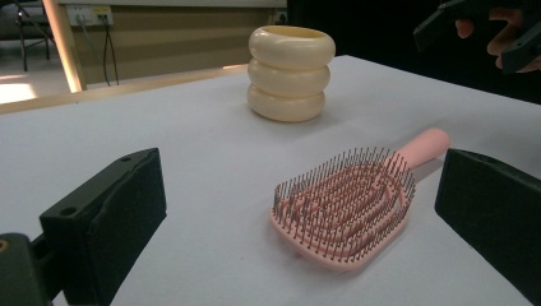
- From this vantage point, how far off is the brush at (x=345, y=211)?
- 20.1 centimeters
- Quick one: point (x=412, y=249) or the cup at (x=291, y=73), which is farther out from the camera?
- the cup at (x=291, y=73)
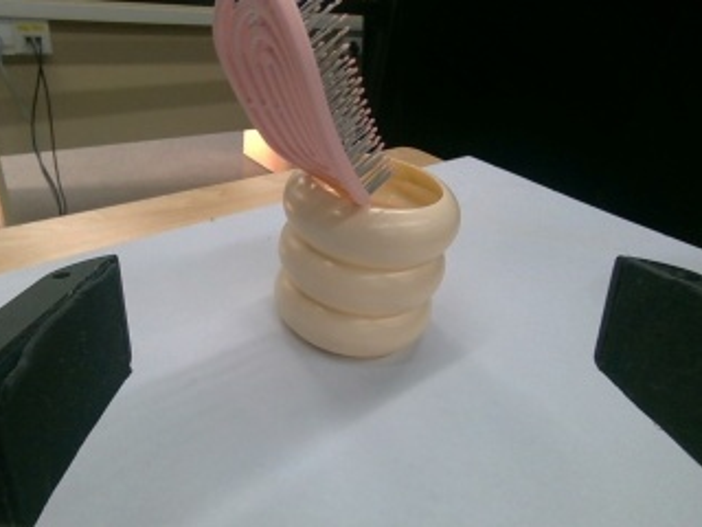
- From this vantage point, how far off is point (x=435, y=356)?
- 31.0 centimeters
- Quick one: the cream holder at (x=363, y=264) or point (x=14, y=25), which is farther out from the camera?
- point (x=14, y=25)
